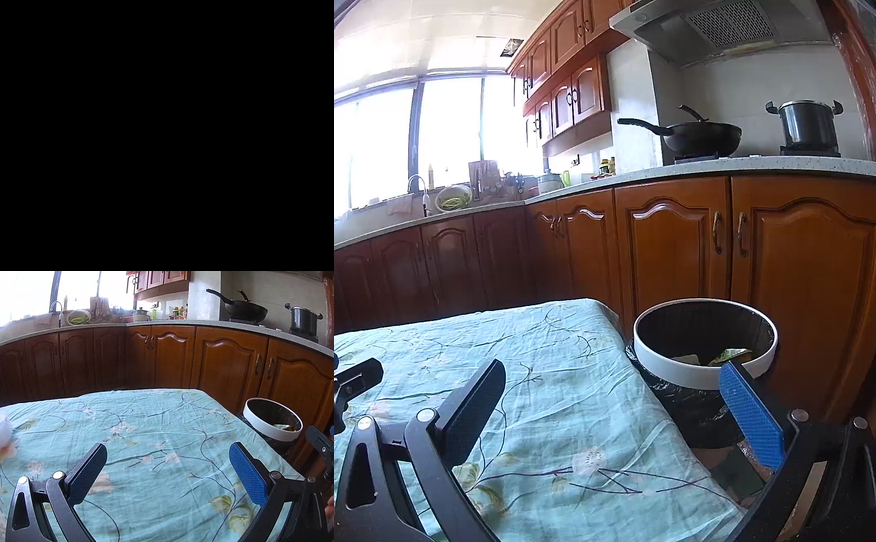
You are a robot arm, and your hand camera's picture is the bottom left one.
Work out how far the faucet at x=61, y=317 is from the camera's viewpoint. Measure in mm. 1129 millimeters
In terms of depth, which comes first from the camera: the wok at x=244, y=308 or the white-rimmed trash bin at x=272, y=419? The white-rimmed trash bin
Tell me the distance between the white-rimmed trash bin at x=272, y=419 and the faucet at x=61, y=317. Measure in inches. 78.4 inches
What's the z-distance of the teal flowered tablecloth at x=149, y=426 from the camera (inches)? 12.7 inches
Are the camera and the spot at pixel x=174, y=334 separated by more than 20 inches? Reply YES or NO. YES
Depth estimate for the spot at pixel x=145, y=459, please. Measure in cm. 23.7 centimeters
